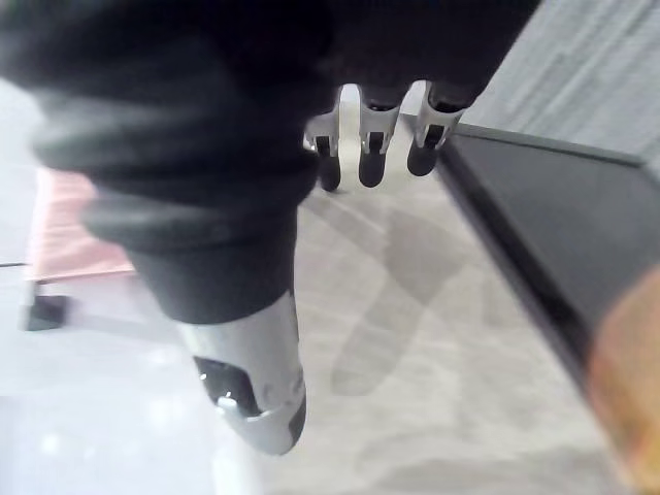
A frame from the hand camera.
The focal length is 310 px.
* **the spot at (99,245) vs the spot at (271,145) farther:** The spot at (99,245)
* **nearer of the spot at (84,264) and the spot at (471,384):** The spot at (471,384)
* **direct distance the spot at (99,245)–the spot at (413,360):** 0.659m
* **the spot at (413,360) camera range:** 0.148m
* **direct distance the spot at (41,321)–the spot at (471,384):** 0.650m
